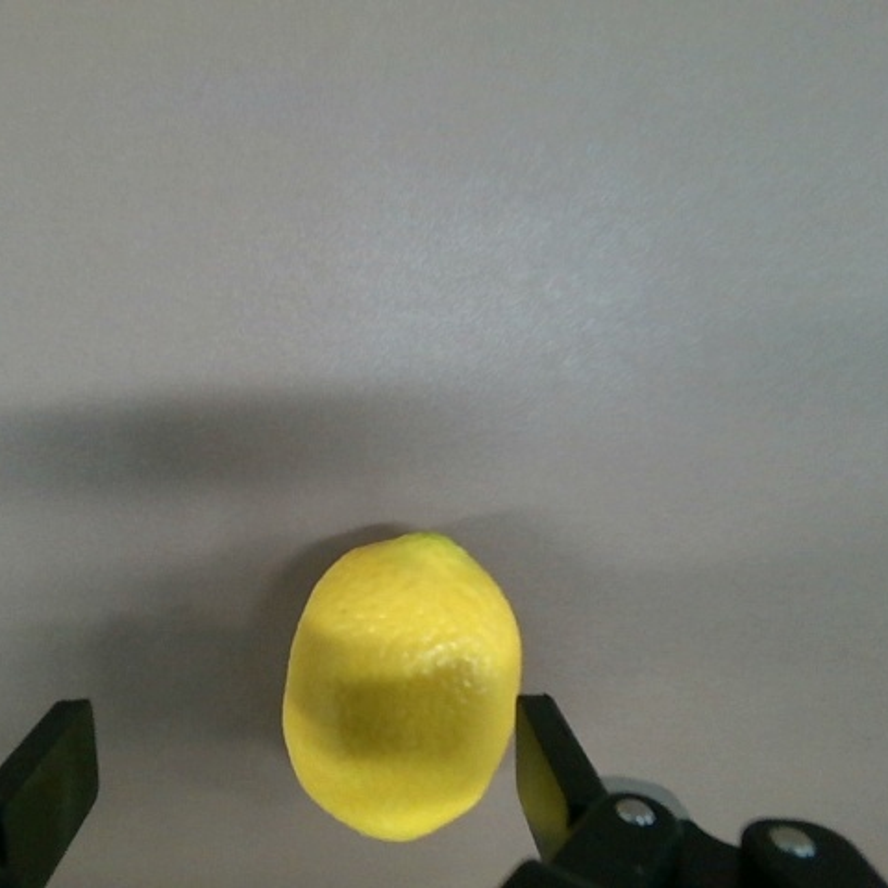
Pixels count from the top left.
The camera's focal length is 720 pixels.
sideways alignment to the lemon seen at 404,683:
Right 23 mm
